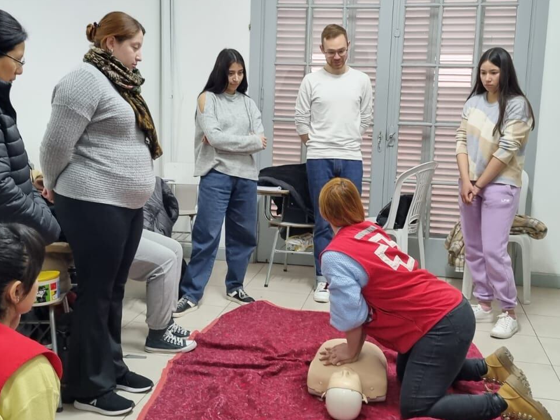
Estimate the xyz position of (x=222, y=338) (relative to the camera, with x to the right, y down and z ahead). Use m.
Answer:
(-0.29, 0.64, 3.21)

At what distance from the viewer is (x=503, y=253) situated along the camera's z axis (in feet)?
11.7

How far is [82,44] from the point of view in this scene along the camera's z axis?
3.86 meters

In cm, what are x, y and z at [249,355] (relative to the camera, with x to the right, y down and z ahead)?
(-15, 68, 301)

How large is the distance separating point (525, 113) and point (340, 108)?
1.08 m

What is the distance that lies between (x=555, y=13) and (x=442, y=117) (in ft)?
3.23

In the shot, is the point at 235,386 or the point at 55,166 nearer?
the point at 55,166

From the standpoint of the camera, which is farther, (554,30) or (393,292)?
(554,30)

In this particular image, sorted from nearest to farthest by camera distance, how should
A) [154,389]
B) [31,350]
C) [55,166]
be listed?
[31,350] → [55,166] → [154,389]

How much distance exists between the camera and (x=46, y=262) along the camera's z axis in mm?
2528

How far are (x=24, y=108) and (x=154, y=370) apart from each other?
4.99 ft

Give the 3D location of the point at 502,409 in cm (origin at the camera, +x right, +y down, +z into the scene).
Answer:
(81, 72, 238)

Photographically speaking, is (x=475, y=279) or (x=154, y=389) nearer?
(x=154, y=389)

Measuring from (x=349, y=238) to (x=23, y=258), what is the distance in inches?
51.9

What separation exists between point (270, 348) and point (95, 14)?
92.7 inches

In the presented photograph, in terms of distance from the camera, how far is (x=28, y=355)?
1156mm

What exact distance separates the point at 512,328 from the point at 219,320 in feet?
5.23

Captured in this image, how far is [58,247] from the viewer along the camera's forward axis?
8.20 ft

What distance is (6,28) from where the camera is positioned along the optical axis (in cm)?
198

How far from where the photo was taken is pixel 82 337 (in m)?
2.37

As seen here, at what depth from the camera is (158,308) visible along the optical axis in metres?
3.02

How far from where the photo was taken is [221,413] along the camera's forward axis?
2446 millimetres

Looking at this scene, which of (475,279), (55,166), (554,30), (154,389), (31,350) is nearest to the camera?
(31,350)
